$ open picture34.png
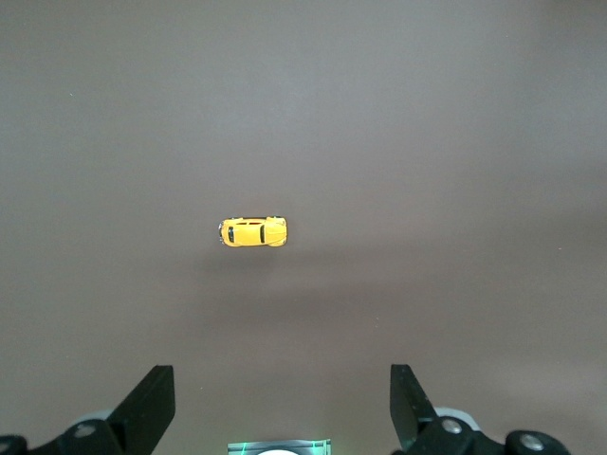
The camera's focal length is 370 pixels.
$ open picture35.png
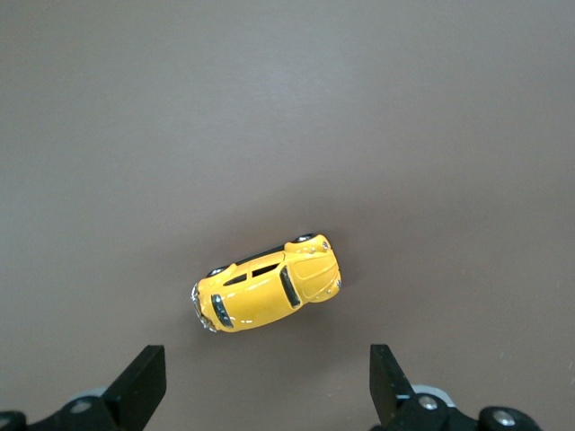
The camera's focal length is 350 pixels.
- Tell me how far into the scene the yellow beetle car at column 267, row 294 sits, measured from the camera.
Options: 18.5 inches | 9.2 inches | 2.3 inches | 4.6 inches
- 9.2 inches
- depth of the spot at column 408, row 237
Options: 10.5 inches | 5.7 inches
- 10.5 inches
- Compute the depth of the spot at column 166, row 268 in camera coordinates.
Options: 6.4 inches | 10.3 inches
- 10.3 inches
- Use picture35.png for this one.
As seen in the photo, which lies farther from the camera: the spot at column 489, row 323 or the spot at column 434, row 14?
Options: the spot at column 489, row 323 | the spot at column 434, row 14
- the spot at column 489, row 323
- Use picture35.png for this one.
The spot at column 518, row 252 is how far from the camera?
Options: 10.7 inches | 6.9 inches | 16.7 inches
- 10.7 inches
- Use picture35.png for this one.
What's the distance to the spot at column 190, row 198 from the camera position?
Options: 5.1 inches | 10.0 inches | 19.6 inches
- 10.0 inches
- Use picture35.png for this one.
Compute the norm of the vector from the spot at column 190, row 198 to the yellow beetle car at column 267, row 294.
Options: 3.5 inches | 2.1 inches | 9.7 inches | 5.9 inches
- 3.5 inches
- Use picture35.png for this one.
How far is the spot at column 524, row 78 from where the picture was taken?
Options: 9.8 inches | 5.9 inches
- 9.8 inches
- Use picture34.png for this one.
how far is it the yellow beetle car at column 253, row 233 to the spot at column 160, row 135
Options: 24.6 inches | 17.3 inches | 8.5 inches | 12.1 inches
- 8.5 inches
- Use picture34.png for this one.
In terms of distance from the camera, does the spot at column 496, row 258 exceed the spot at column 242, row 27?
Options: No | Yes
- Yes
